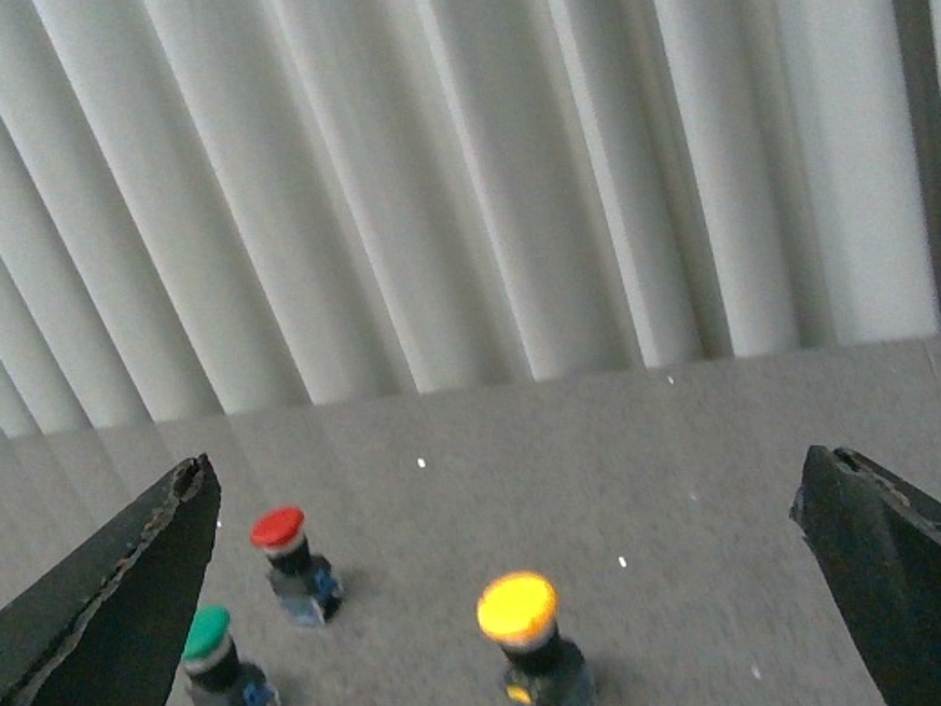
Input: Forward distance along the tool axis, fingertips to the yellow button near (x=518, y=603)? I need it in centimetres. Return JSON.
Output: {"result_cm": 14.3}
Input: Would a move to the left bring the gripper in line with the yellow button near (x=518, y=603)? Return JSON.
Output: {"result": false}
